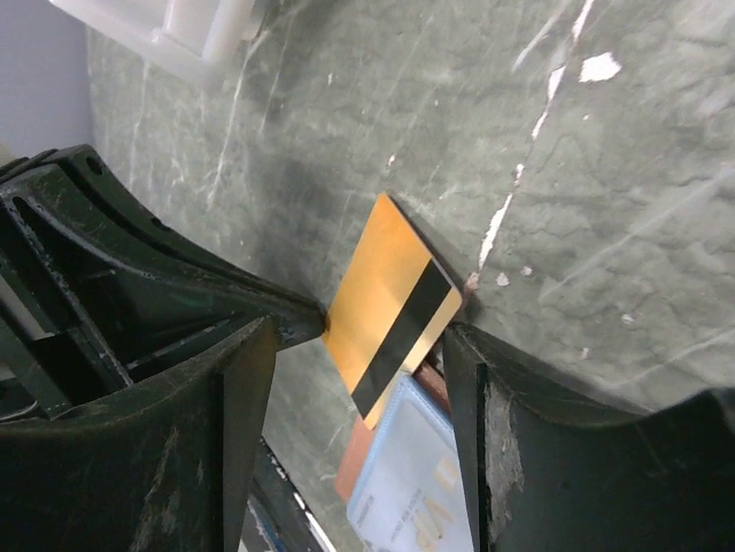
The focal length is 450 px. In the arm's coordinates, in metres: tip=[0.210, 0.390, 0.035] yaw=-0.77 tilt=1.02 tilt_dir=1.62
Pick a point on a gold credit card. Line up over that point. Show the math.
Gold credit card: at (396, 299)
Where the gripper would land: (409, 310)
Error right in the image ≈ -0.008 m
Error up in the image ≈ 0.002 m
Image right, in the arm's axes = (cos(yaw), sin(yaw)) = (cos(-0.77), sin(-0.77)) = (0.718, -0.696)
Image up, in the arm's axes = (-sin(yaw), cos(yaw)) = (0.696, 0.718)
Move = error right × image right + error up × image up = -0.008 × (0.718, -0.696) + 0.002 × (0.696, 0.718) = (-0.004, 0.007) m
Goal = tip + move = (0.210, 0.390) + (-0.004, 0.007) = (0.206, 0.397) m
Length of the move = √((-0.004)² + 0.007²) = 0.008 m
Already lined up (within 0.02 m)? 0.008 < 0.02, so yes
